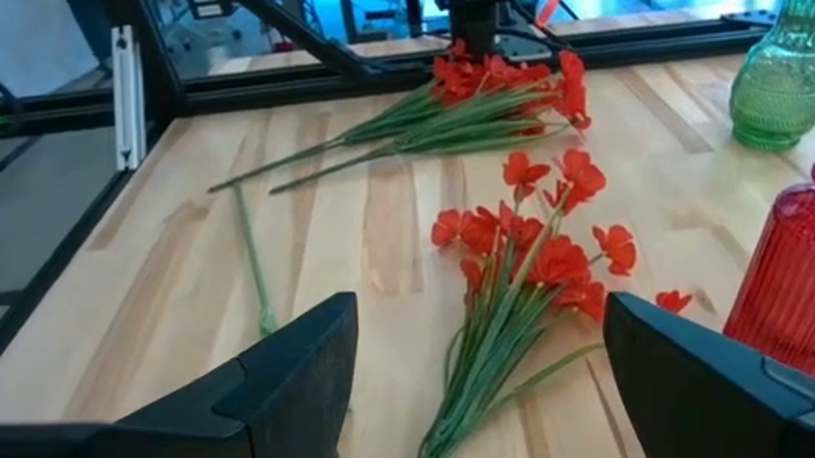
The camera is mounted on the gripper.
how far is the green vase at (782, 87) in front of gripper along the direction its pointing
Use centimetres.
31.9 cm
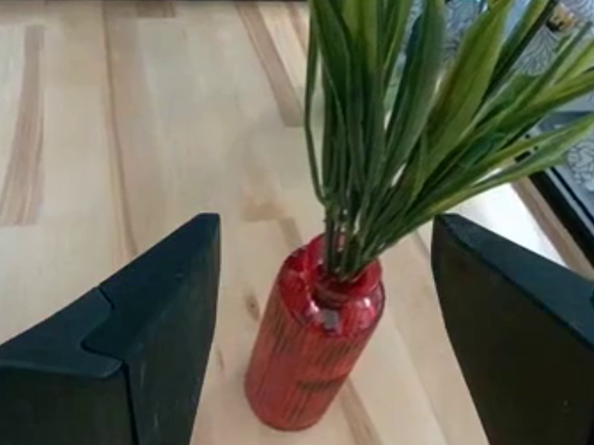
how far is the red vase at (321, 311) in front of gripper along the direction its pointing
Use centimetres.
11.4 cm
